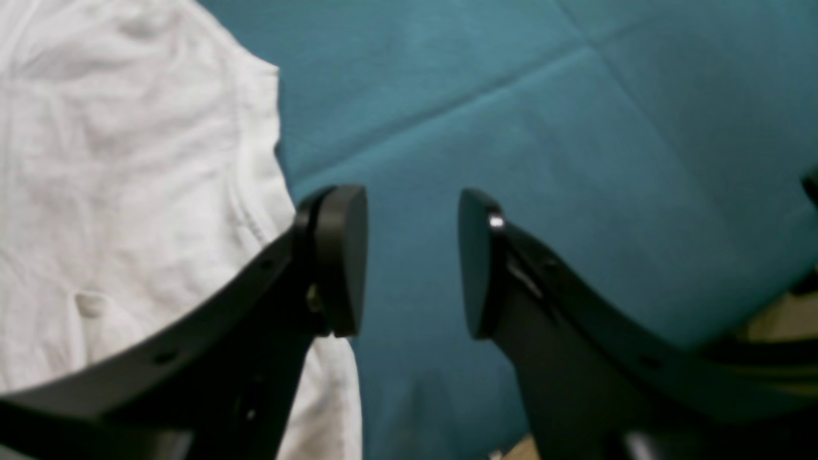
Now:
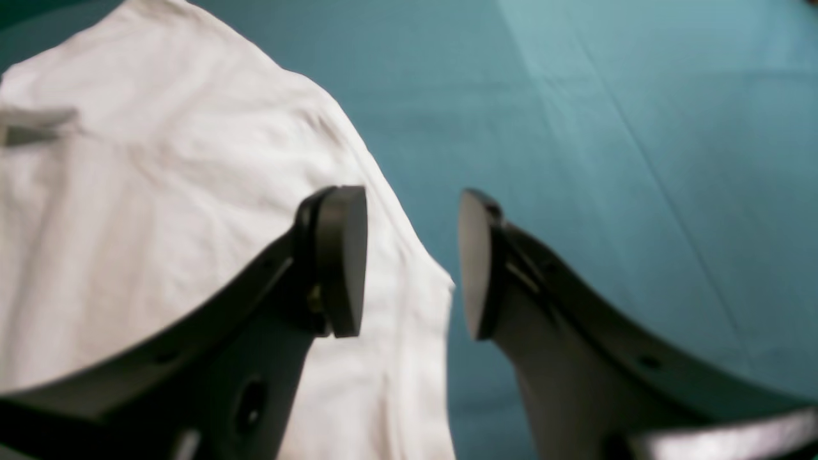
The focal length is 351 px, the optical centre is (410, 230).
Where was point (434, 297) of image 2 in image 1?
[266, 90]
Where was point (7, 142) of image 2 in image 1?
out of view
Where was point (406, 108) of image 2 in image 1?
out of view
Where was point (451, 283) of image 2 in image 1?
[281, 74]
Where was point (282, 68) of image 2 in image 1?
out of view
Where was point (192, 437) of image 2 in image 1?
on the gripper
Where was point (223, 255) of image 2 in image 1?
[64, 122]
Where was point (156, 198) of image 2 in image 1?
out of view
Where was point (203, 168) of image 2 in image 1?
[27, 56]
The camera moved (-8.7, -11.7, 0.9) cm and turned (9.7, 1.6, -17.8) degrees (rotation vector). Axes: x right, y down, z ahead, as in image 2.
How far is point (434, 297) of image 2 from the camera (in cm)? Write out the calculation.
Same point in image 1: (266, 90)
Lens distortion: small
Corrected for the turn = (266, 90) rotated by (-9.7, -1.6, 17.8) degrees = (302, 117)
Disparity in y = 117 - 297 = -180 px
Pixels from centre = 117 - 230 = -113 px
Depth = (focal length * move down - pixels from centre * move ahead) / disparity = (351 * (-11.7) - (-113) * 0.9) / (-180) = (-4106.7 - (-101.7)) / (-180) = -4005 / (-180) = 22.2 cm
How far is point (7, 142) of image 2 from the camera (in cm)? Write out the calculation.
Same point in image 1: out of view, so can't triangulate
Depth: about 25.5 cm
